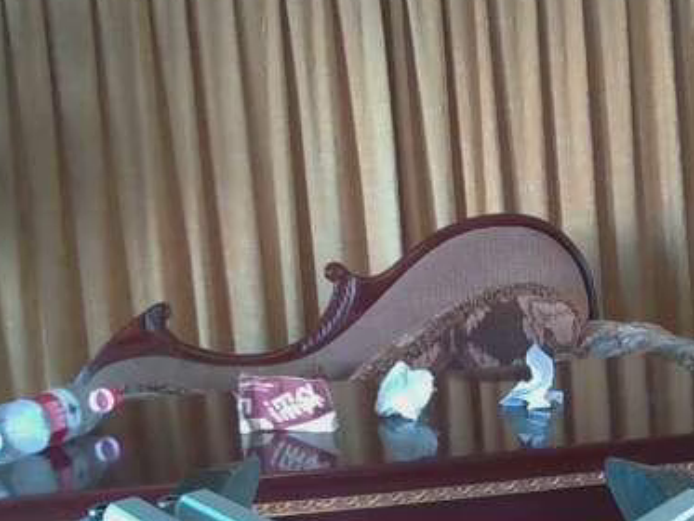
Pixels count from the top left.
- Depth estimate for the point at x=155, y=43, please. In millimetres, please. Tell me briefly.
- The z-distance from the camera to the point at x=155, y=43 is 2846 millimetres.
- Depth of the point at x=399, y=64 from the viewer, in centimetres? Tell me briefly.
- The point at x=399, y=64 sits 283.4 centimetres from the camera.
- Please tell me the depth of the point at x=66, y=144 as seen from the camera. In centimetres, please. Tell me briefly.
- Measured from the camera, the point at x=66, y=144 is 285.7 centimetres away.
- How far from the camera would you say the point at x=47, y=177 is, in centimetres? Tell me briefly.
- The point at x=47, y=177 appears at a camera distance of 286.1 centimetres.
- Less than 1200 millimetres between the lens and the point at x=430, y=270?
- No.
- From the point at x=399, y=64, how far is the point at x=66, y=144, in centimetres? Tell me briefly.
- The point at x=399, y=64 and the point at x=66, y=144 are 130.0 centimetres apart.
